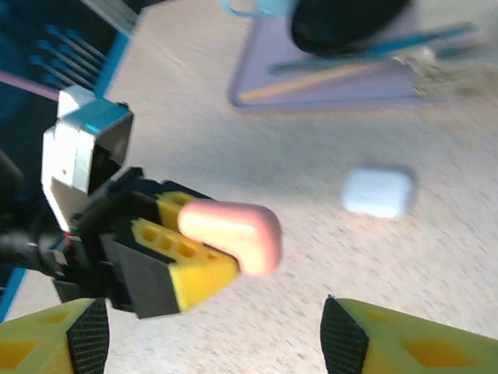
lateral correction for the salmon-pink earbud ... Right
the salmon-pink earbud along-axis offset from the gripper tips ... 94 millimeters
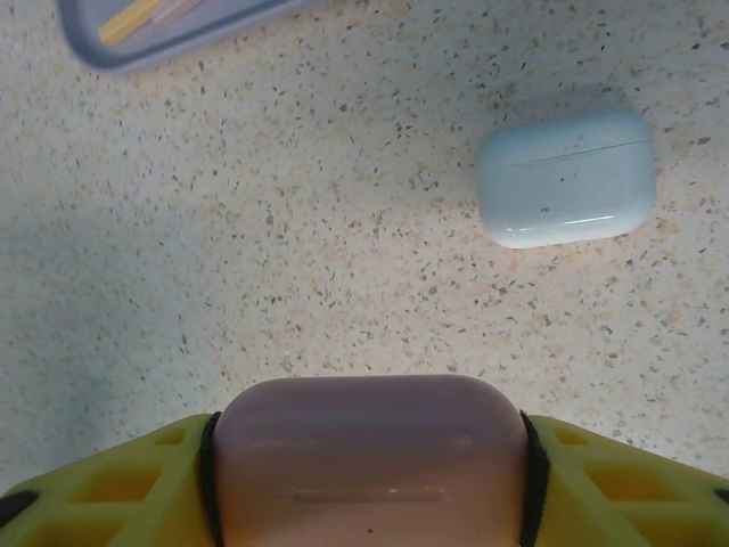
lateral correction for the white charging case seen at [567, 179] ... Right
the white charging case along-axis offset from the gripper tips ... 84 millimeters
